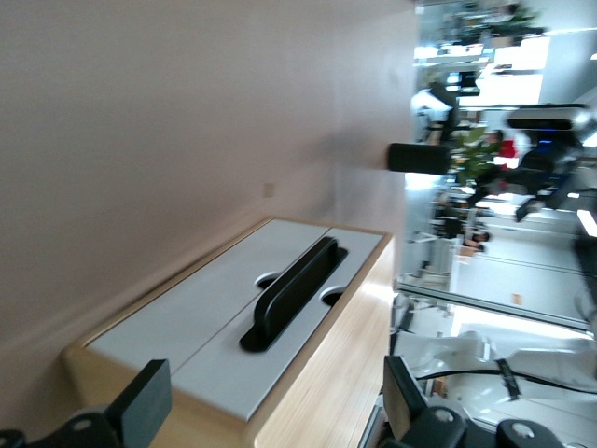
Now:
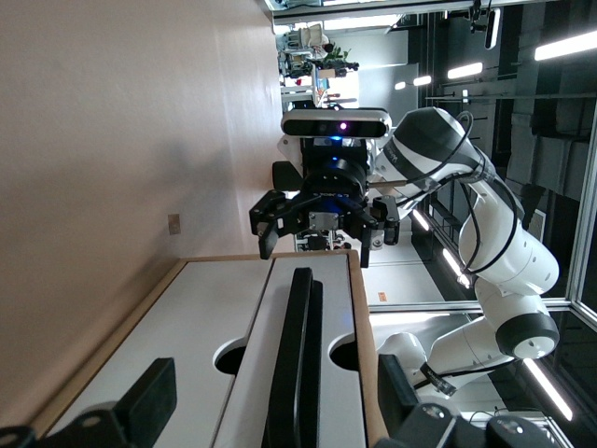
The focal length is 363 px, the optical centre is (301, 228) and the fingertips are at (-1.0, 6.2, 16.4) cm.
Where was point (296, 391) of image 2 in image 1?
[274, 299]
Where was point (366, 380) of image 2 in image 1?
[330, 313]
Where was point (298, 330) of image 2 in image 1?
[297, 270]
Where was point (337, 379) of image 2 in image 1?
[315, 308]
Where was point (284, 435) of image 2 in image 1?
[259, 318]
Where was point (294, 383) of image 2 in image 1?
[275, 295]
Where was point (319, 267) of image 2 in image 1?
[354, 240]
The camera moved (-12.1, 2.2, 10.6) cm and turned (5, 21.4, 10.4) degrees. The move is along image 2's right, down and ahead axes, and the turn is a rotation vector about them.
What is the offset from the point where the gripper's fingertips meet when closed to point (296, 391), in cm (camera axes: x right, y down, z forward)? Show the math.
Match in image 1: (274, 299)
Lens distortion: small
Corrected for the turn = (274, 299) rotated by (-5, -21.4, -10.4) degrees = (144, 359)
Disparity in x = 144 − 296 = -152 px
Pixels from centre = 144 − 301 = -157 px
Depth = (focal length × move right − pixels from centre × move ahead) ÷ disparity = (363 × (-12.1) − (-157) × 10.6) ÷ (-152) = (-4392.3 − (-1664.2)) ÷ (-152) = -2728.1 ÷ (-152) = 17.9 cm
Right of the camera = (x − centre x) × depth ÷ focal length = (296 − 301) × 17.9 ÷ 363 = -0.2 cm
Down from the camera = (y − centre y) × depth ÷ focal length = (391 − 228) × 17.9 ÷ 363 = 8.0 cm
From the fingertips = (right, down, depth) − fingertips = (-0.2, 8.0, 17.9) − (-1.0, 6.2, 16.4) = (0.8, 1.8, 1.5) cm
If I closed now, would that point be between the fingertips? no
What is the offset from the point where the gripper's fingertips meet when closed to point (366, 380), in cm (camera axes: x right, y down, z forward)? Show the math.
Match in image 1: (330, 313)
Lens distortion: small
Corrected for the turn = (330, 313) rotated by (-5, -21.4, -10.4) degrees = (210, 357)
Disparity in x = 210 − 366 = -156 px
Pixels from centre = 210 − 301 = -91 px
Depth = (focal length × move right − pixels from centre × move ahead) ÷ disparity = (363 × (-12.1) − (-91) × 10.6) ÷ (-156) = (-4392.3 − (-964.6)) ÷ (-156) = -3427.7 ÷ (-156) = 22.0 cm
Right of the camera = (x − centre x) × depth ÷ focal length = (366 − 301) × 22.0 ÷ 363 = 3.9 cm
Down from the camera = (y − centre y) × depth ÷ focal length = (380 − 228) × 22.0 ÷ 363 = 9.2 cm
From the fingertips = (right, down, depth) − fingertips = (3.9, 9.2, 22.0) − (-1.0, 6.2, 16.4) = (4.9, 3.0, 5.6) cm
If I closed now, would that point be between the fingertips? no
